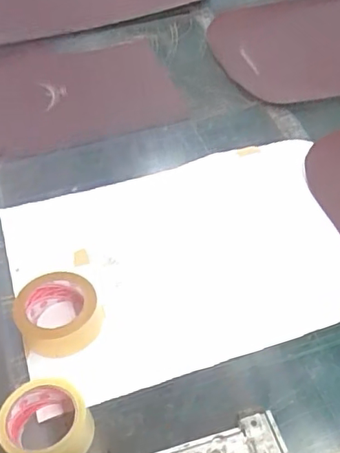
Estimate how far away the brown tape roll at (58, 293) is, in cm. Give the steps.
Edge pixels: (12, 314), (103, 314)
Real size ~ 12.3 cm
Apparent size = 103 - 12 = 91 px
Focal length ~ 520 px
Distance from the camera = focal length * real size / apparent size = 520 * 12.3 / 91 = 70.3 cm
